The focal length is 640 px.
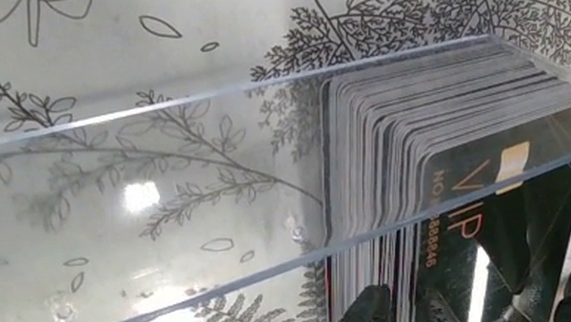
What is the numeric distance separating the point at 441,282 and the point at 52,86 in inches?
3.63

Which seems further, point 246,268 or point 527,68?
point 246,268

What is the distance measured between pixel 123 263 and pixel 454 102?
8.8 centimetres

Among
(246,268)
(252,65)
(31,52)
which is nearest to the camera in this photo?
(31,52)

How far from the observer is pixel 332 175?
0.17 m

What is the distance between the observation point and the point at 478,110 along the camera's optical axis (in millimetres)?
140

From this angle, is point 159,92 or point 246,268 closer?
point 159,92

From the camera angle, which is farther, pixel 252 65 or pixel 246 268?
pixel 246 268

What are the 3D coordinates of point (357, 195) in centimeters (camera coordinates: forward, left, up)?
(15.4, -1.8, -0.8)

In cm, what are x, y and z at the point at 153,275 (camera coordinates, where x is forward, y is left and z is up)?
(16.7, 3.2, -2.9)

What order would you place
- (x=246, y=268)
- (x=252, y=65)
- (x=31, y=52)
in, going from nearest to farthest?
(x=31, y=52) → (x=252, y=65) → (x=246, y=268)

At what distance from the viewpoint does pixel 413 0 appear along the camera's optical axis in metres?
0.16

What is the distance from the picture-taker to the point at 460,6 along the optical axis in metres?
0.17

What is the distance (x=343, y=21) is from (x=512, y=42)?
0.194 ft

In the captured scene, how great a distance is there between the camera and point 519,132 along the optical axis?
13.4 cm

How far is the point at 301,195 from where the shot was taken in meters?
0.18

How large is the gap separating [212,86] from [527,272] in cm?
9.1

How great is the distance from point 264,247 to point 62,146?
0.196 feet

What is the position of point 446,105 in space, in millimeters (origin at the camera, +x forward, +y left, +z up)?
(142, -36, 13)

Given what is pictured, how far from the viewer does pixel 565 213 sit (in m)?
0.15

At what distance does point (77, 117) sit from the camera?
14.1cm

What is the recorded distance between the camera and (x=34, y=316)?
158mm
